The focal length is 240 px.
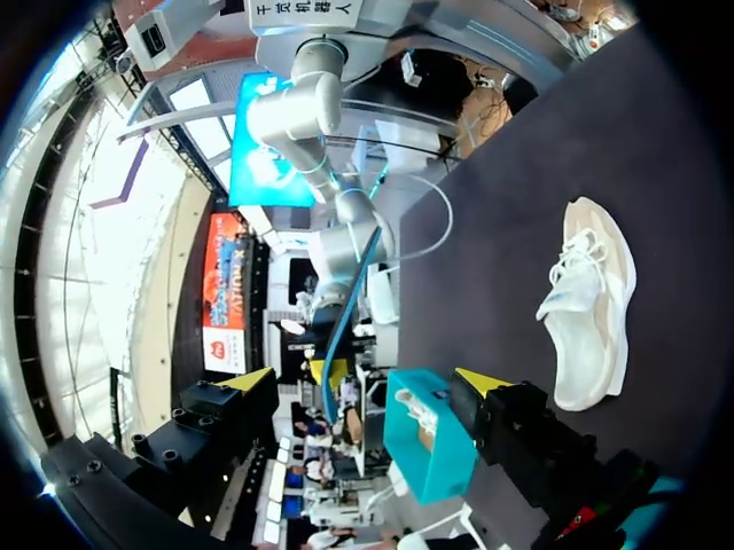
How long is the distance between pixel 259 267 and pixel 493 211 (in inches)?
270.20

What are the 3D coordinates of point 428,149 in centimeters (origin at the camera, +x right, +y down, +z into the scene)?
(55.7, -115.1, 185.7)

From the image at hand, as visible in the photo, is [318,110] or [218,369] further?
[218,369]

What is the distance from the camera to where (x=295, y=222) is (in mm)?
6301

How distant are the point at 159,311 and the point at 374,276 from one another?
16.799 feet

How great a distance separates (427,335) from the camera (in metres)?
0.821

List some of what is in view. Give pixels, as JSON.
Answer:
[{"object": "shoe", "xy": [591, 304]}]

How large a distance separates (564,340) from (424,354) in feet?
2.031

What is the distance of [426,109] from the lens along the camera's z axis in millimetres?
1585

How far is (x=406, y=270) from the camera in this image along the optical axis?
1.051 metres

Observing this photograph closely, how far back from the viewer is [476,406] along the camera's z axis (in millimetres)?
78

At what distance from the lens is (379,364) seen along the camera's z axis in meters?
2.579

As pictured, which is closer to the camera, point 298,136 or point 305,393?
point 298,136

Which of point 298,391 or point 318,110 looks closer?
point 318,110

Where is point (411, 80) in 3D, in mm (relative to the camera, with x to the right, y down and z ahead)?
(387, -1671, 1488)

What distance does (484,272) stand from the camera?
0.532 metres

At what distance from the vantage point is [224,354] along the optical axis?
5772mm

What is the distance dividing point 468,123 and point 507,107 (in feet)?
1.749
